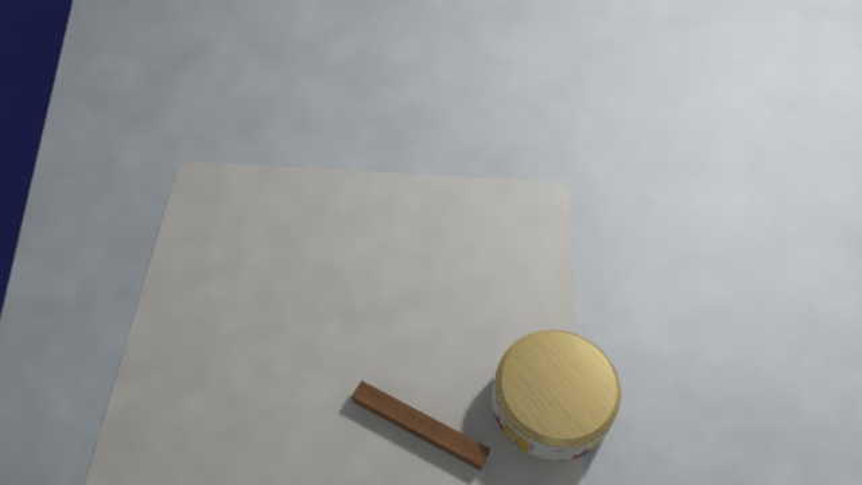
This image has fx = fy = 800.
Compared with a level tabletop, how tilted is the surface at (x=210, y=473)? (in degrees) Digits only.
0
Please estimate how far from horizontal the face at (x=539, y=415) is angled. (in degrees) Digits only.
0
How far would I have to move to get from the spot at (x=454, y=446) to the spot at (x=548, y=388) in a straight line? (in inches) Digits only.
2.9
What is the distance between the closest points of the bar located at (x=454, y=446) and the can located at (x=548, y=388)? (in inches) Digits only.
0.6
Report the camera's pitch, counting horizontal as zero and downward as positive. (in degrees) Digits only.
56
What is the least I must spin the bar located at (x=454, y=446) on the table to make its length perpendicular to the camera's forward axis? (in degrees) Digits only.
29
